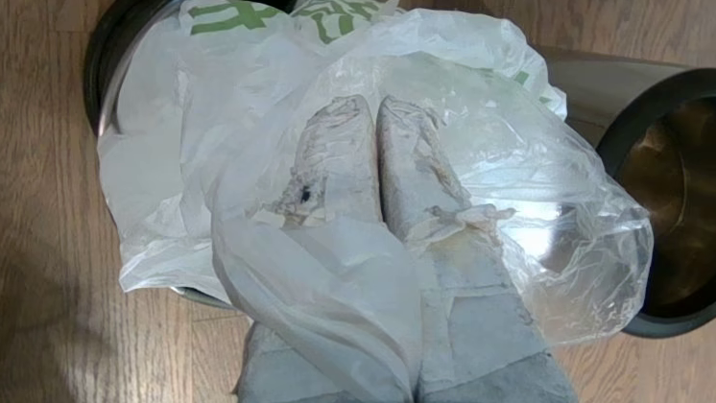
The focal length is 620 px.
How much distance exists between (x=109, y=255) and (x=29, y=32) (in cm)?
23.5

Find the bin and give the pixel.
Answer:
(110,84)

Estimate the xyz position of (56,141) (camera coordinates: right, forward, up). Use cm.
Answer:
(-29.7, 58.7, 5.9)

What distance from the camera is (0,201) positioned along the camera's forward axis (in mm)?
582

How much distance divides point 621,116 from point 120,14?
0.437 meters

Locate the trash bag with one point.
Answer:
(164,142)

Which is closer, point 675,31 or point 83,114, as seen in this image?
point 83,114

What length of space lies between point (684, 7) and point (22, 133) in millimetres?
797

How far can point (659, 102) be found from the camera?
44.7cm

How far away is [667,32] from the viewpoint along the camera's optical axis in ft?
2.636

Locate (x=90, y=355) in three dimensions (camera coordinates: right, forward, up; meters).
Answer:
(-0.286, 0.657, -0.164)

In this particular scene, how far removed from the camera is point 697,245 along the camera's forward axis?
555 millimetres

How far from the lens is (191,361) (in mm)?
703

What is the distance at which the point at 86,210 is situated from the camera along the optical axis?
61.5 cm

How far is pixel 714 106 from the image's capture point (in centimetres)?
49.9

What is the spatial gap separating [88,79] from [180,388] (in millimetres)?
360

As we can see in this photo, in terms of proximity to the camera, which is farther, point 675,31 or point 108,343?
point 675,31

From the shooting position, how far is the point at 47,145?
1.922 ft
